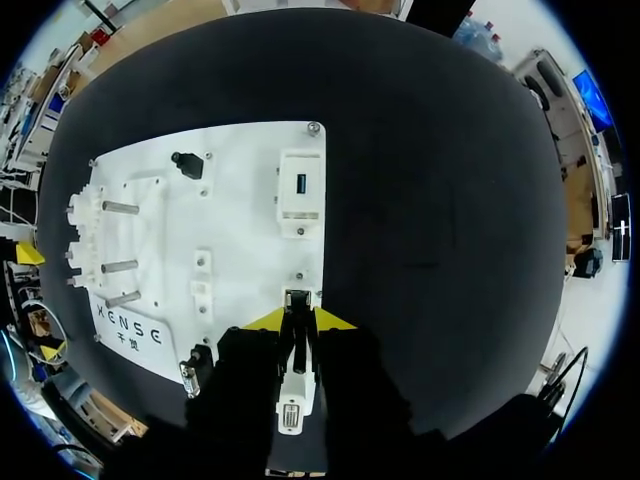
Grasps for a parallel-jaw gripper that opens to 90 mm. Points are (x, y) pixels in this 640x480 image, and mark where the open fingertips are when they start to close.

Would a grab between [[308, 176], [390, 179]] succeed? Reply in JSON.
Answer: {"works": false, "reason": "finger_hits_object"}

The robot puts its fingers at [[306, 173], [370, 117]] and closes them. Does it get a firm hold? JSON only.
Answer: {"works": false, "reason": "finger_hits_object"}

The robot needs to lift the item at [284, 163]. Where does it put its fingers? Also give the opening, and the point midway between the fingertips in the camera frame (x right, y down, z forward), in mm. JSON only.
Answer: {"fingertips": [[267, 190], [338, 190]], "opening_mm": 50, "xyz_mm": [-4, -31, 146]}

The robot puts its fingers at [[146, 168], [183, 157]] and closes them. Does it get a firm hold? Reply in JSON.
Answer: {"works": false, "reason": "misses"}

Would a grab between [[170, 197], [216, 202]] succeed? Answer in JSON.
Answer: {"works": false, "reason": "misses"}

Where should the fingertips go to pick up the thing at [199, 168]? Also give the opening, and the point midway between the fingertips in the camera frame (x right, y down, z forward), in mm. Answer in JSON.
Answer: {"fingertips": [[176, 172], [223, 166]], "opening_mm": 43, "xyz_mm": [-81, -48, 136]}

